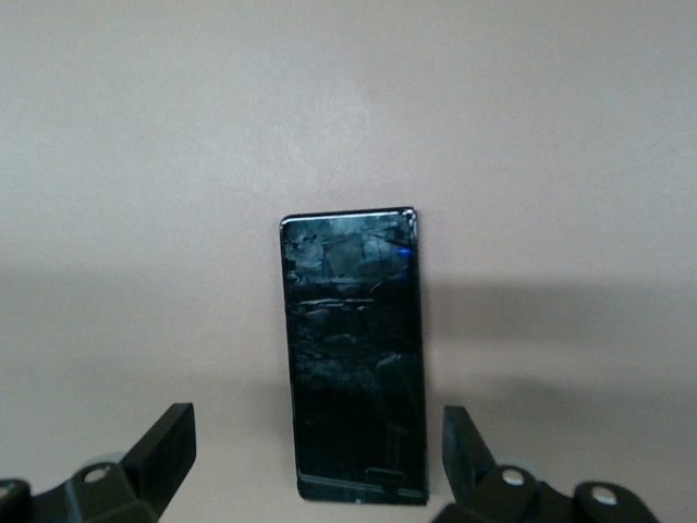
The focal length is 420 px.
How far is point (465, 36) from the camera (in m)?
0.211
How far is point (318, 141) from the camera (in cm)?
22.5
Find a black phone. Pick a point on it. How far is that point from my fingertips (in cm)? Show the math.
Where the fingertips would meet: pixel (323, 416), depth: about 16.4 cm
Black phone: pixel (350, 262), depth: about 21.8 cm
Ahead = object depth - fingertip depth = 21.8 - 16.4 = 5.4 cm
Right of the fingertips: about 1.0 cm
Down from the fingertips: about -6.0 cm
Distance = sqrt(ahead^2 + right^2 + down^2) = sqrt(5.4^2 + 1.0^2 + (-6.0)^2) = 8.1 cm
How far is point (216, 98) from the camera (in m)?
0.231
